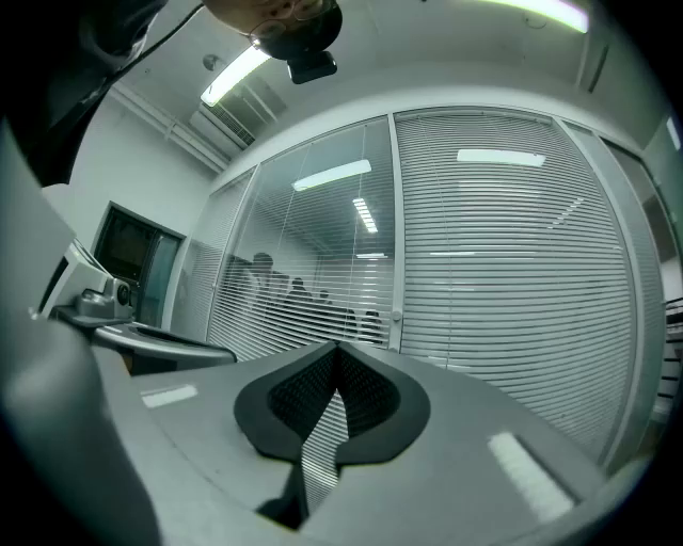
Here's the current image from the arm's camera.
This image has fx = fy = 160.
The camera sees point (413, 191) at a depth of 541 millimetres.
The camera sees point (361, 187) at a depth of 638 millimetres.
In the real scene, point (451, 137) and point (343, 364) are separated by 947 millimetres, point to point.
From the camera, point (195, 301) is more distant than point (435, 279) by 502 millimetres.
Between point (451, 137) and point (284, 156), the nearer to the camera turns out to be point (451, 137).
Seen from the camera, point (343, 364) lies at a depth of 96 millimetres.
